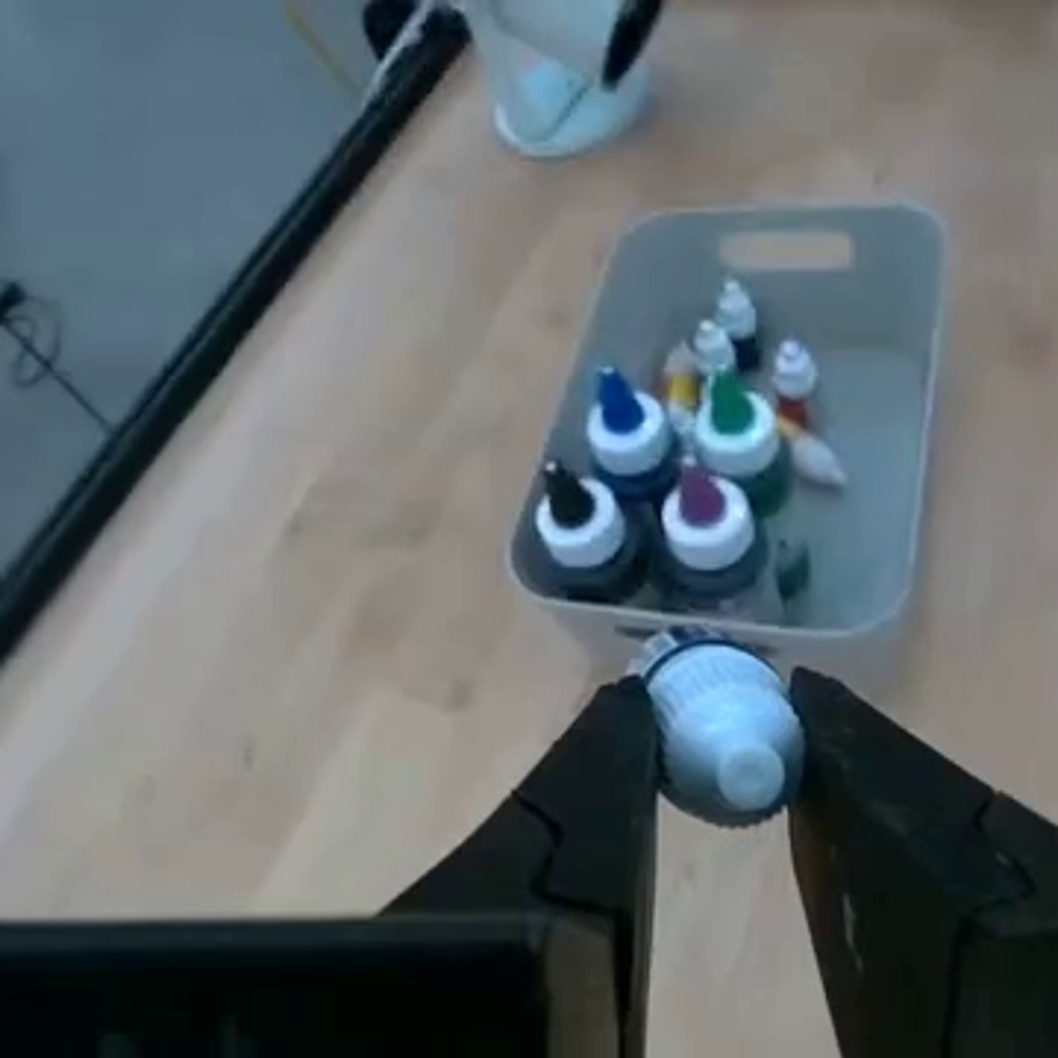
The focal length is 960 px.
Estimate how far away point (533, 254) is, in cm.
54.9
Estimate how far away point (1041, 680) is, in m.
0.349
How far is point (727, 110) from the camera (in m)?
0.579
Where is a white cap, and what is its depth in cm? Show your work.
Pixel: (724, 692)
Endpoints: (660, 739), (794, 709)
Span in the image = √((794 - 660)² + (739 - 709)²) = 137 px
True span ≈ 1.3 cm
Depth = focal length × true span / span in the image = 960 × 1.3 / 137 = 9.1 cm
